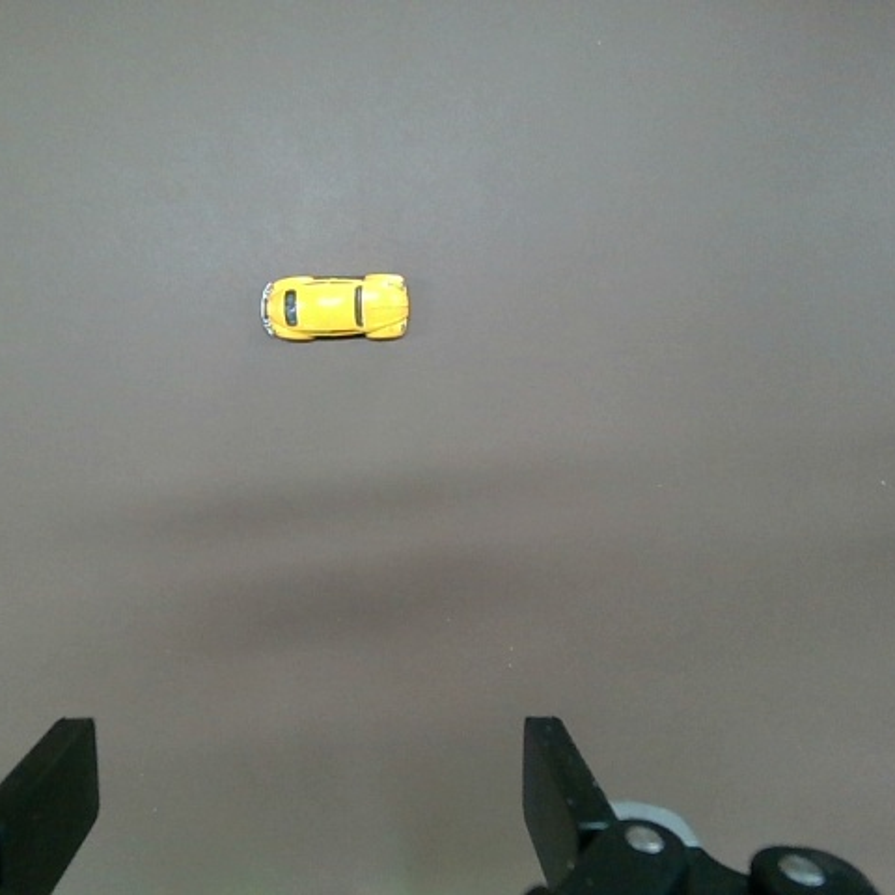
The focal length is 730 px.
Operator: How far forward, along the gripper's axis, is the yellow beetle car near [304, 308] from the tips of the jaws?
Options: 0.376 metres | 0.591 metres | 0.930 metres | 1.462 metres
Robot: 0.376 metres
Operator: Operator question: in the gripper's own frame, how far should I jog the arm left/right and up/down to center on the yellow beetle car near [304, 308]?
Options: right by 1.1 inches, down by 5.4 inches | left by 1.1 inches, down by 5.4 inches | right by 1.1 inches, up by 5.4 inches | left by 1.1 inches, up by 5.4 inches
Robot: left by 1.1 inches, up by 5.4 inches
